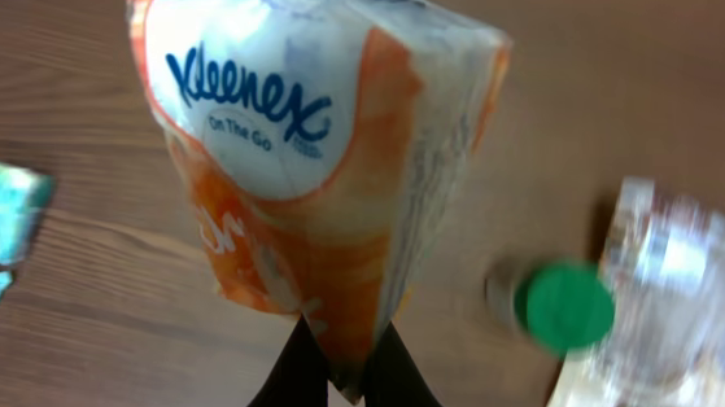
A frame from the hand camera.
Prompt: Is it accurate to tell a viewer of this photo that the small teal packet at <5, 192> sits on the left side of the green-lidded jar at <547, 296>?
Response: yes

Prompt: Would a left-to-right scan of this photo reach the small teal packet at <5, 192> before the green-lidded jar at <547, 296>?
Response: yes

Prompt: If the gripper ignored the item closer to the image's top edge, which of the green-lidded jar at <547, 296> or the small teal packet at <5, 192> would it pick?
Response: the green-lidded jar

